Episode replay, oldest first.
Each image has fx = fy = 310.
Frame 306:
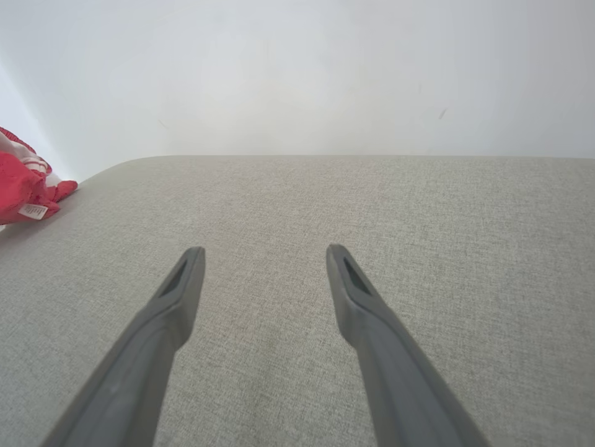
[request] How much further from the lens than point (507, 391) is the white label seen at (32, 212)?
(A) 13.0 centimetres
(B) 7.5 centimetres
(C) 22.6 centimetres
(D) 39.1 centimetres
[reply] (C)
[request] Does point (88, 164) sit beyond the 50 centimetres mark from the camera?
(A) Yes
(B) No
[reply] (A)
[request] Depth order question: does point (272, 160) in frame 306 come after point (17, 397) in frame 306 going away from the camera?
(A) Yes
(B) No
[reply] (A)
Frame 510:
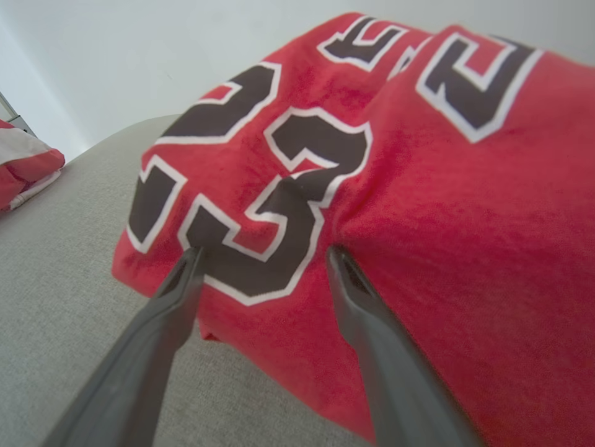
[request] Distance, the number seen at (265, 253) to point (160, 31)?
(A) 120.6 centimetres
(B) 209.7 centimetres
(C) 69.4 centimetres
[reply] (C)
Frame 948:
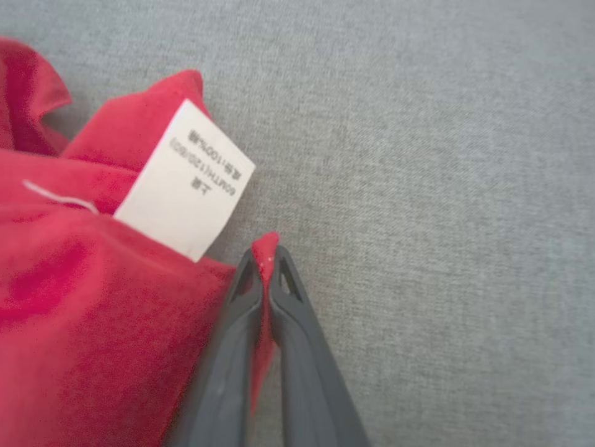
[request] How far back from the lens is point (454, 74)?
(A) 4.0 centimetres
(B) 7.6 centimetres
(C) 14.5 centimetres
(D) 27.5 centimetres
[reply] (C)
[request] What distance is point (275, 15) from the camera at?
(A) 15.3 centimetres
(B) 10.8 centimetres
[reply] (A)
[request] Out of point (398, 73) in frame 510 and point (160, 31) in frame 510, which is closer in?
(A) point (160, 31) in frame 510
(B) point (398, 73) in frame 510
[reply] (B)
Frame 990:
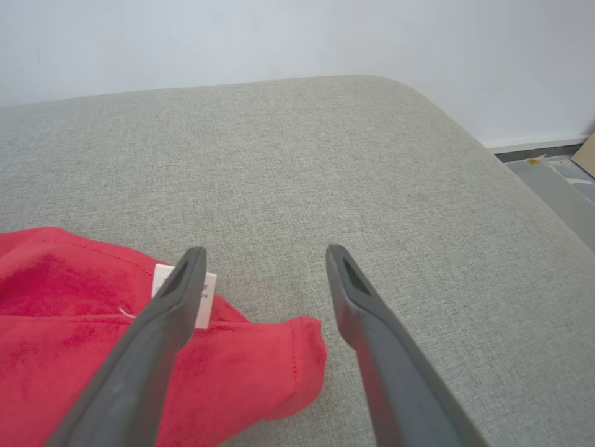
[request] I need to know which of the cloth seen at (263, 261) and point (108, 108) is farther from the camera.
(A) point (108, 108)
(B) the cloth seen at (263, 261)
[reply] (A)
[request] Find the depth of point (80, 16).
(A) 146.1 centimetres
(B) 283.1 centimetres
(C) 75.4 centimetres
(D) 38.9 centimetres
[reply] (D)
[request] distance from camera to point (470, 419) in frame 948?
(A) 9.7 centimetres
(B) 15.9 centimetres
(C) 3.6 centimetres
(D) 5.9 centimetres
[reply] (A)
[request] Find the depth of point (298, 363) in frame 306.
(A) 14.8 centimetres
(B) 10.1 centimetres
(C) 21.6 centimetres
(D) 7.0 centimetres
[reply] (A)
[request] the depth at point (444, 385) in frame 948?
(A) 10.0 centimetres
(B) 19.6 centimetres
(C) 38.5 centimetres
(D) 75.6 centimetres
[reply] (A)
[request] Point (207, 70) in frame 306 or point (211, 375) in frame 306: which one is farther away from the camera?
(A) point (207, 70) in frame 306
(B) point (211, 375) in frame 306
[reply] (A)
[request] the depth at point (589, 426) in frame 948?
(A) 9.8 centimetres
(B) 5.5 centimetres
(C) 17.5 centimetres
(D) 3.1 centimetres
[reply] (A)
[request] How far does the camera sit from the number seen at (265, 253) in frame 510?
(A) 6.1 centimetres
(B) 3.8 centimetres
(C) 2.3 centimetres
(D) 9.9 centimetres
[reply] (D)
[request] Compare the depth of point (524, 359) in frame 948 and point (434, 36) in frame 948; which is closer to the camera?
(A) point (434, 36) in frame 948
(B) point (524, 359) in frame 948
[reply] (B)
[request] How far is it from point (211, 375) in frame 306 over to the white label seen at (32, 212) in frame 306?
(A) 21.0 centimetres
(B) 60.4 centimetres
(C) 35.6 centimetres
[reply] (C)
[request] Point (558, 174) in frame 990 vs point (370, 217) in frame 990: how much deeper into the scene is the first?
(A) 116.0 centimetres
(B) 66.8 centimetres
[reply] (B)
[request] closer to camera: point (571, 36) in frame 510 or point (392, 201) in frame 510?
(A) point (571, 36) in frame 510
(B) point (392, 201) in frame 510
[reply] (B)
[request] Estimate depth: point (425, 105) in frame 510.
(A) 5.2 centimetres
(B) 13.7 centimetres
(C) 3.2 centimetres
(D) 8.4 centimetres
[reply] (D)
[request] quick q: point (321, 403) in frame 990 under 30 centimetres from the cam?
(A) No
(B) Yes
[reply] (B)
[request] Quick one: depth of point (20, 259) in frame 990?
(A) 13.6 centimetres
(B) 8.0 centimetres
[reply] (A)
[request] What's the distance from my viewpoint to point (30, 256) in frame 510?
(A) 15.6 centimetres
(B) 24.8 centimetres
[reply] (B)
